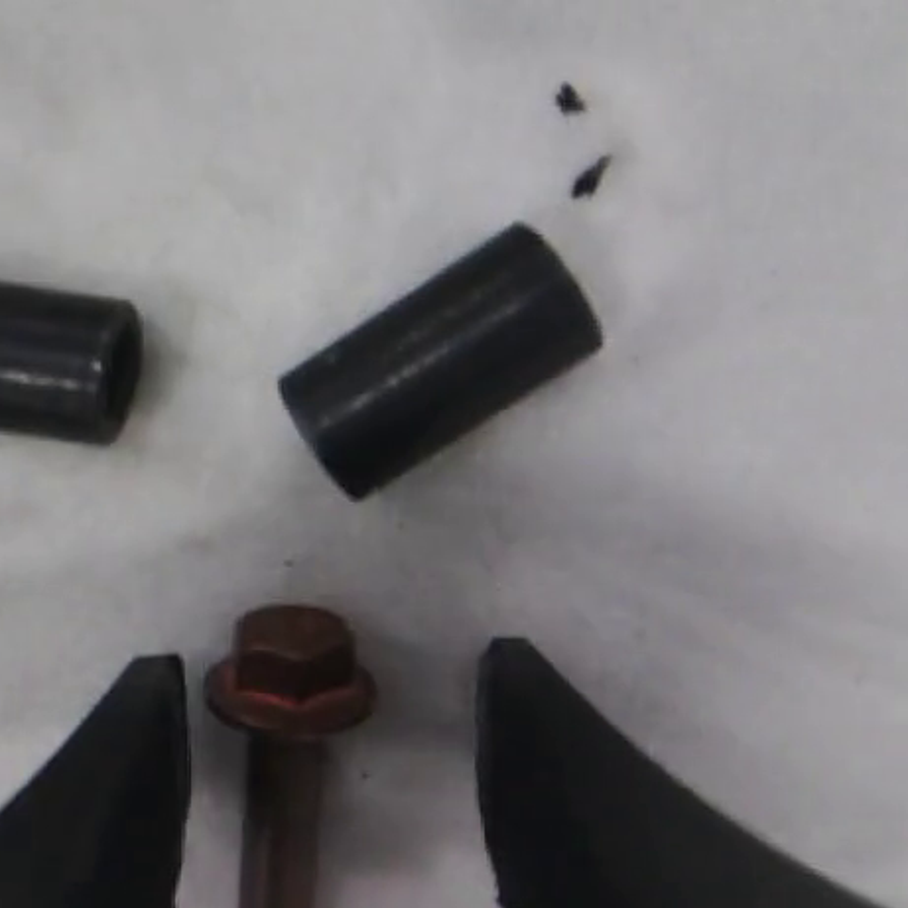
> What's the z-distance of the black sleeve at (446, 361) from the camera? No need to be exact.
Estimated at 11 cm.
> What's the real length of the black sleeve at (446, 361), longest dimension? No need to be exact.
My estimate is 3 cm.
